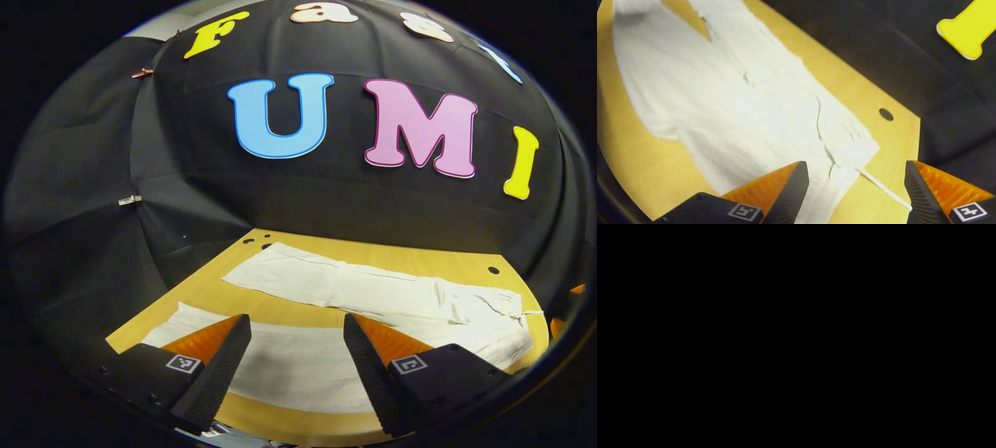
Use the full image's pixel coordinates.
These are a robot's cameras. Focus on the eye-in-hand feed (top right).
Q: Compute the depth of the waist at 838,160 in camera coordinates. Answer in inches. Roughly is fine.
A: Close to 14 in.
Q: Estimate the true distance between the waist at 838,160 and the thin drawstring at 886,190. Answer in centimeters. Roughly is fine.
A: Estimated: 11 cm.
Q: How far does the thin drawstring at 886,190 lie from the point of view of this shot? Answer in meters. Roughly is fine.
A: I'd estimate 0.31 m.
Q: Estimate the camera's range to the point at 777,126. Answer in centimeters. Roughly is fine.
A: Looks like 36 cm.
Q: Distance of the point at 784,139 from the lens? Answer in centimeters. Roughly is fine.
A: Looks like 34 cm.
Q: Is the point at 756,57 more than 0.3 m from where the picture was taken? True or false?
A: True
